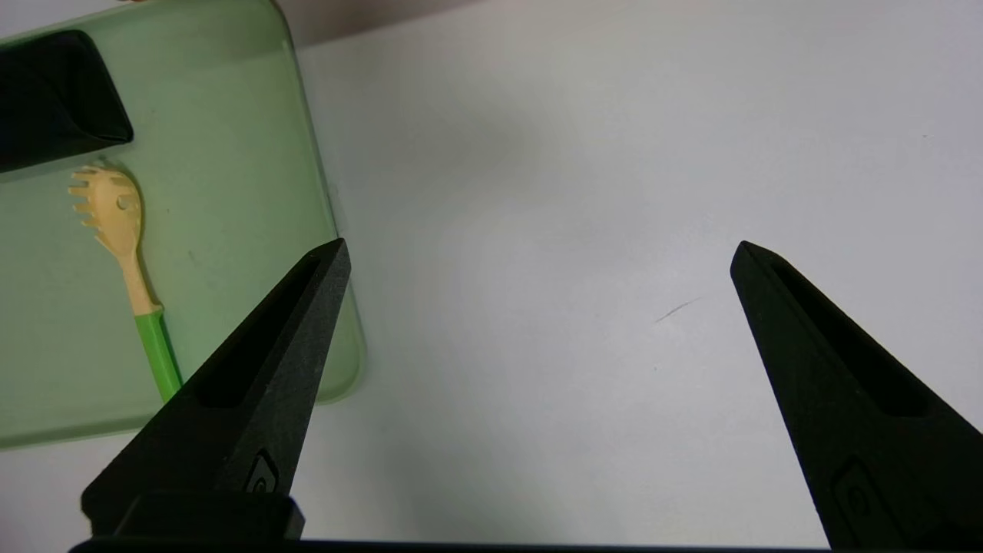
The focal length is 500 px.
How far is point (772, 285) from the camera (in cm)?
10.0
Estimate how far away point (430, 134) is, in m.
0.306
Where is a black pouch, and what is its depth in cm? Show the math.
Position in the image: (63, 114)
Edge pixels: (39, 38), (67, 156)
Size in the image = √((67 - 39)² + (156 - 38)²) = 121 px
Actual size ≈ 7.3 cm
Distance = focal length · actual size / size in the image = 500 · 7.3 / 121 = 30.2 cm
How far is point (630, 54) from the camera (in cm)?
28.6
